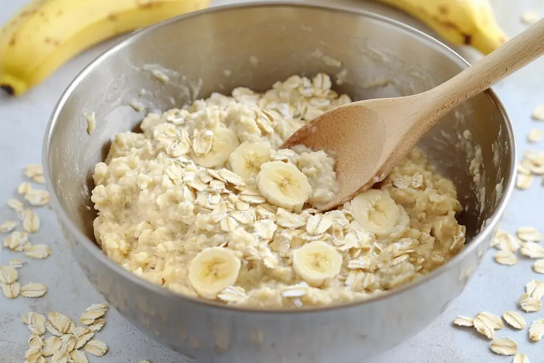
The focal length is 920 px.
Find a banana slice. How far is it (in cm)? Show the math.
Position in the image: (283, 185)
Endpoints: (260, 169), (305, 201)
Apparent size = sqrt((305 - 260)^2 + (201 - 169)^2) = 55 px
Physical size ≈ 2.8 cm
Distance = focal length * physical size / apparent size = 920 * 2.8 / 55 = 46.8 cm
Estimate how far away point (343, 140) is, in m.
0.493
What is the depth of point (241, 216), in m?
0.450
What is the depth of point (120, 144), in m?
0.501
